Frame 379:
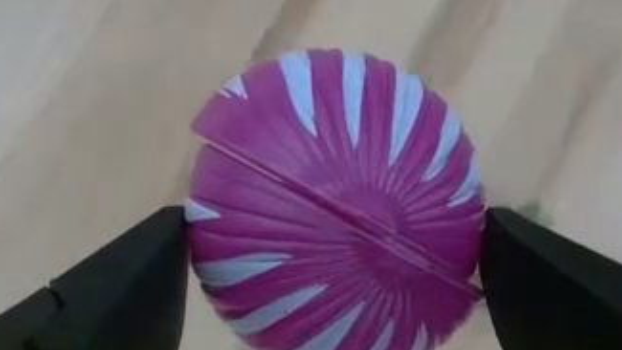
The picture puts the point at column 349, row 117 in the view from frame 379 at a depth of 0.101 metres.
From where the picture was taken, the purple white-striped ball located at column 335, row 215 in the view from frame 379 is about 0.098 metres away.
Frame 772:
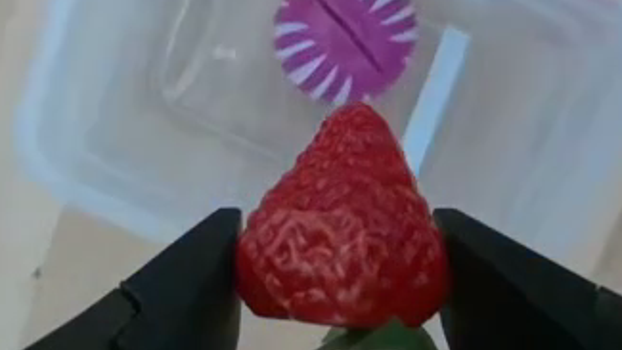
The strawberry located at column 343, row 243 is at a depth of 0.085 metres.
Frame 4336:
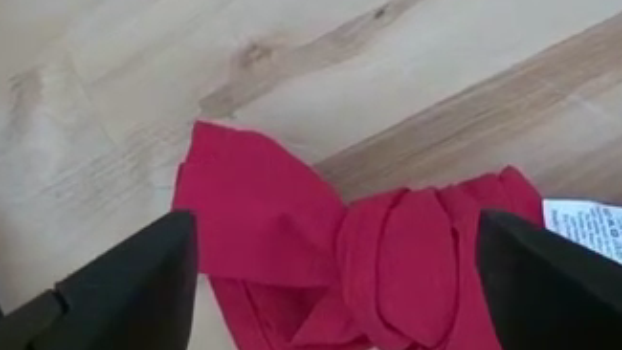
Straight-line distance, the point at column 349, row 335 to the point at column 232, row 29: 0.135 metres.
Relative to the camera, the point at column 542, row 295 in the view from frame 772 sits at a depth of 0.074 metres.
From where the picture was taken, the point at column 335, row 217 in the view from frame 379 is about 0.098 metres away.
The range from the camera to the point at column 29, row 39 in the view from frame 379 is 0.184 metres.
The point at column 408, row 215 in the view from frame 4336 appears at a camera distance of 0.231 metres.
